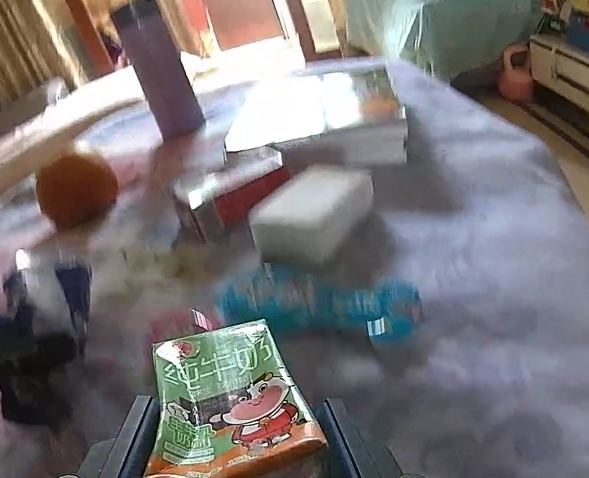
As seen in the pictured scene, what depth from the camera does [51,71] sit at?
7.349 ft

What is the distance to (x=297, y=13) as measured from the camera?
2565mm

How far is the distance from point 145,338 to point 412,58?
75.22 inches

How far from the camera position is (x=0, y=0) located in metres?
1.82

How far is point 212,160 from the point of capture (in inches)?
17.26

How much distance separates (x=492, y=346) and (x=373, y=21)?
2317 mm

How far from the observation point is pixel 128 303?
0.28 metres

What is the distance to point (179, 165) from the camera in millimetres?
454

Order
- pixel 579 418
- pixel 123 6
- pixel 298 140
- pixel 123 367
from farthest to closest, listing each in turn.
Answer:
pixel 123 6
pixel 298 140
pixel 123 367
pixel 579 418

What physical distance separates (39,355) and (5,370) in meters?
0.02

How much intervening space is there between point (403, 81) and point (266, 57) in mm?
3179

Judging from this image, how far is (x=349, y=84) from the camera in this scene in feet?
1.47

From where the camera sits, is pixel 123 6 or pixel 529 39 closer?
pixel 123 6

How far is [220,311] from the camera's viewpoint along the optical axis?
244 millimetres

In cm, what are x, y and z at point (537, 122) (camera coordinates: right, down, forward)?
(106.4, -53.7, 152.5)

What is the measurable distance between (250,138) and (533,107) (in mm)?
1774

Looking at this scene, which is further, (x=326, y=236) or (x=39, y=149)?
(x=39, y=149)

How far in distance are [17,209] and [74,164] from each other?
247mm

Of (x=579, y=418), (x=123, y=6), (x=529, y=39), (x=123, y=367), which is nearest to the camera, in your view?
(x=579, y=418)

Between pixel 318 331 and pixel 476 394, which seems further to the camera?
pixel 318 331

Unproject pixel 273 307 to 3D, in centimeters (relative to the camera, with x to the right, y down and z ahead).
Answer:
(-1.1, 3.7, 21.8)

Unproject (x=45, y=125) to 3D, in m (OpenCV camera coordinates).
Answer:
(-1.261, -0.645, 1.828)

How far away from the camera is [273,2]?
11.049ft
